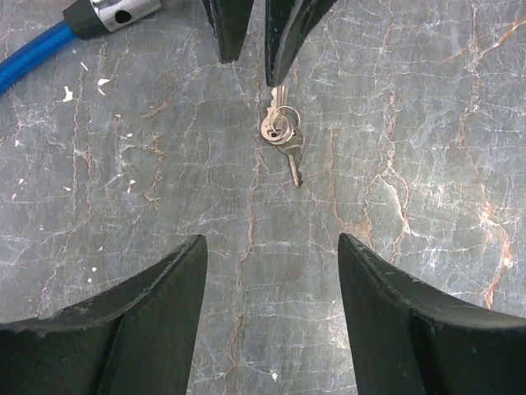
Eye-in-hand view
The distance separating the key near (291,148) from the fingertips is 9.7 cm.
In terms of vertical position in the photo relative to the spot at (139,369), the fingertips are further up.
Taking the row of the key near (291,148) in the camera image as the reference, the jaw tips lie below it.
